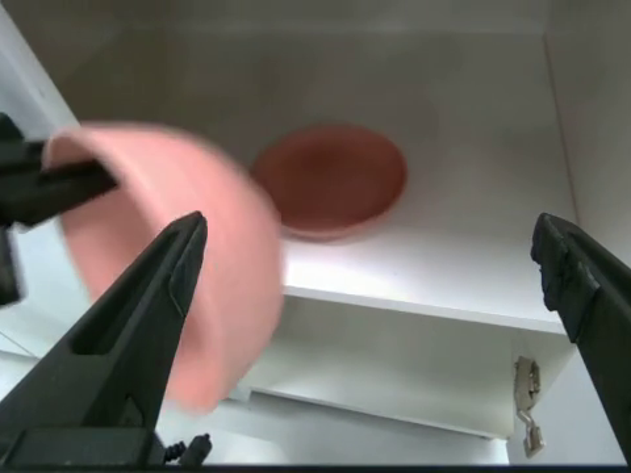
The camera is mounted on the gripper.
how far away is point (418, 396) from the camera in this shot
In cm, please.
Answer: 56.1cm
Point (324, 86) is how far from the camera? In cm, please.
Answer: 56.1cm
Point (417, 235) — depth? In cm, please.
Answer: 38.3cm
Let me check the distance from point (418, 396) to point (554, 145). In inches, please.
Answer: 13.9in
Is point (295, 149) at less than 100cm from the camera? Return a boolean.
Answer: true
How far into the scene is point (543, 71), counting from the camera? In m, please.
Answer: 0.510m
